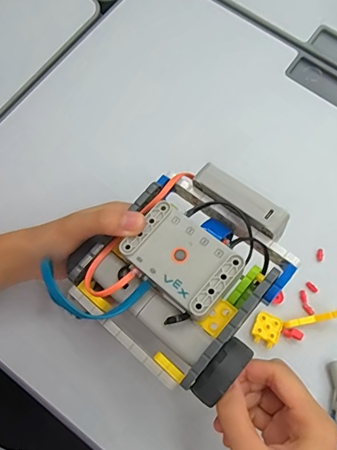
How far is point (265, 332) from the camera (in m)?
0.385
